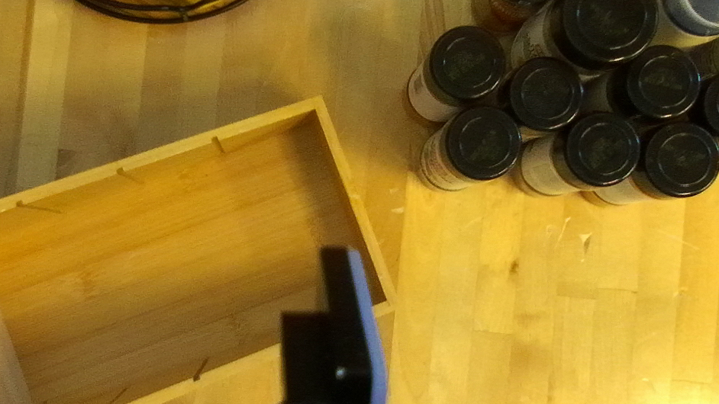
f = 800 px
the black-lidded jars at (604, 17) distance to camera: 47.4 cm.
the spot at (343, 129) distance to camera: 58.5 cm.
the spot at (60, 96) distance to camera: 56.5 cm.
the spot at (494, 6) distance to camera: 56.3 cm.
